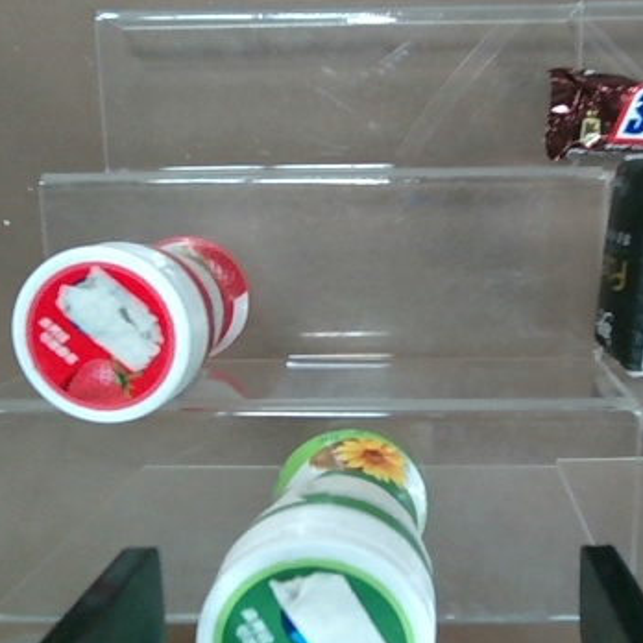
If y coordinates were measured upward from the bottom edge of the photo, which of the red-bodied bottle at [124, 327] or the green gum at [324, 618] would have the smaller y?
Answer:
the green gum
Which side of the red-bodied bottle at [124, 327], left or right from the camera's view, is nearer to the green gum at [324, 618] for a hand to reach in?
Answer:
right
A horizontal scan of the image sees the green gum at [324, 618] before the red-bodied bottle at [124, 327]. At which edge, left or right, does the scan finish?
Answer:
left
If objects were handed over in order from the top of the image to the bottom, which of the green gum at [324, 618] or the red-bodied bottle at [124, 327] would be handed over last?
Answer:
the green gum
